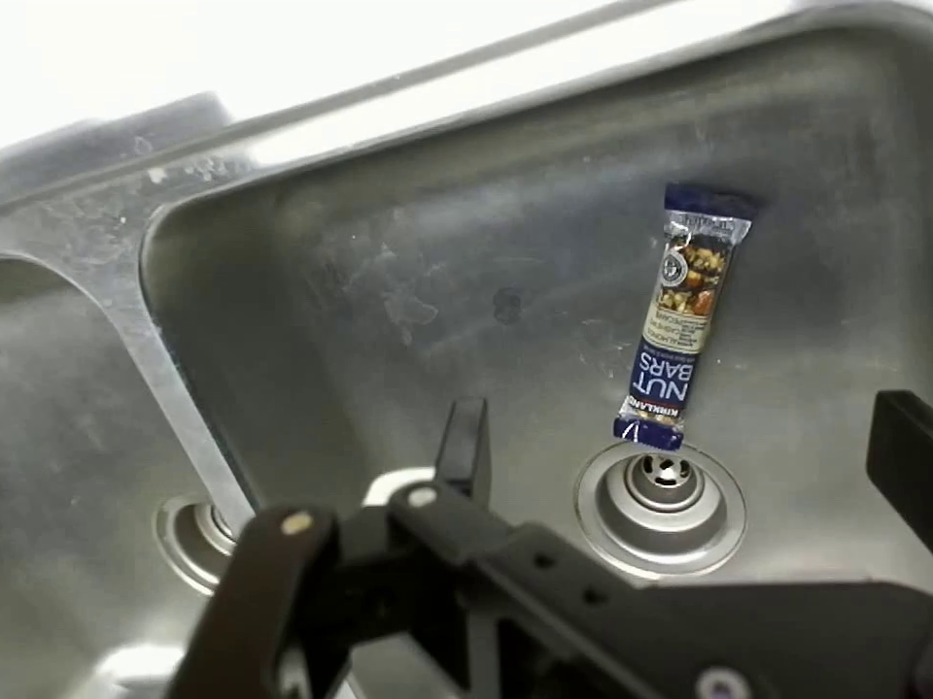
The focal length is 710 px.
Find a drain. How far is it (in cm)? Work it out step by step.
Position in the image: (658, 501)
Edges: (576, 507), (744, 516)
Size in pixels = √((744 − 576)² + (516 − 507)²) = 168 px
Physical size ≈ 11.2 cm
Distance = focal length × physical size ÷ size in pixels = 710 × 11.2 ÷ 168 = 47.3 cm
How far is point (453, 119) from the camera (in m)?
0.261
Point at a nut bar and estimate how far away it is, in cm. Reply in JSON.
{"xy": [709, 216], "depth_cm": 37.0}
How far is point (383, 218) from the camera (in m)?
0.421
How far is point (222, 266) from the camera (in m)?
0.367
